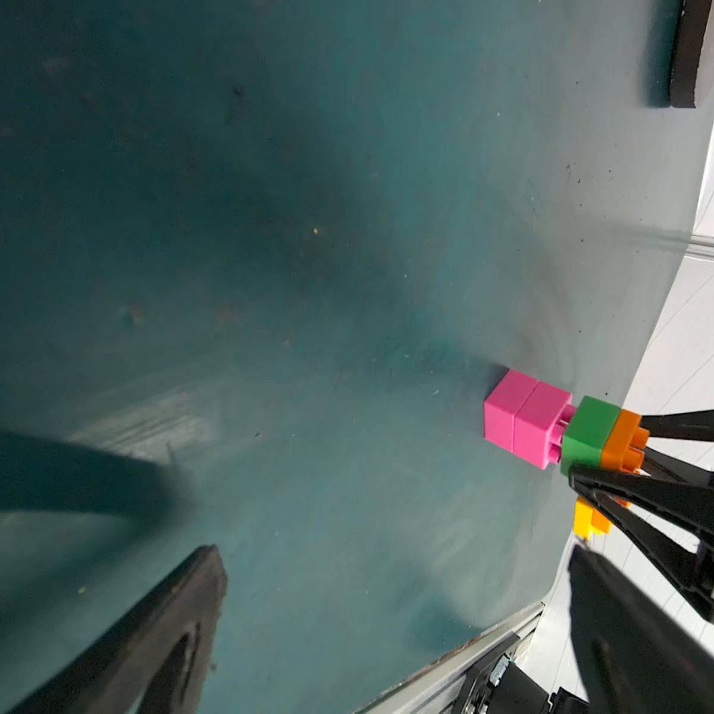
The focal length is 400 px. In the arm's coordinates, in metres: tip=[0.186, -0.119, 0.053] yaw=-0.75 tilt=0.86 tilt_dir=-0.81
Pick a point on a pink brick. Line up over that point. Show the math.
Pink brick: pixel (513, 390)
Where the gripper would land: (287, 472)
Error right in the image ≈ 0.134 m
Error up in the image ≈ -0.039 m (measured in the arm's xy plane; from this camera angle, the point appears above the landing spot)
Image right, in the arm's axes = (cos(yaw), sin(yaw)) = (cos(-0.75), sin(-0.75)) = (0.732, -0.682)
Image up, in the arm's axes = (-sin(yaw), cos(yaw)) = (0.682, 0.732)
Move = error right · image right + error up · image up = 0.134 · (0.732, -0.682) + (-0.039) · (0.682, 0.732) = (0.071, -0.120) m
Goal = tip + move = (0.186, -0.119) + (0.071, -0.120) = (0.257, -0.239) m
Length of the move = √(0.071² + (-0.120)²) = 0.139 m
Lined up already (within 0.02 m)? 0.139 ≥ 0.02, so no
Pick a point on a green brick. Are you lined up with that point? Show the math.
Green brick: pixel (597, 415)
Where the gripper would land: (287, 472)
Error right in the image ≈ 0.147 m
Error up in the image ≈ -0.041 m (measured in the arm's xy plane; from this camera angle, the point appears above the landing spot)
Image right, in the arm's axes = (cos(yaw), sin(yaw)) = (cos(-0.75), sin(-0.75)) = (0.732, -0.682)
Image up, in the arm's axes = (-sin(yaw), cos(yaw)) = (0.682, 0.732)
Move = error right · image right + error up · image up = 0.147 · (0.732, -0.682) + (-0.041) · (0.682, 0.732) = (0.080, -0.130) m
Goal = tip + move = (0.186, -0.119) + (0.080, -0.130) = (0.266, -0.249) m
Length of the move = √(0.080² + (-0.130)²) = 0.153 m
Lined up (within 0.02 m)? 0.153 ≥ 0.02, so no
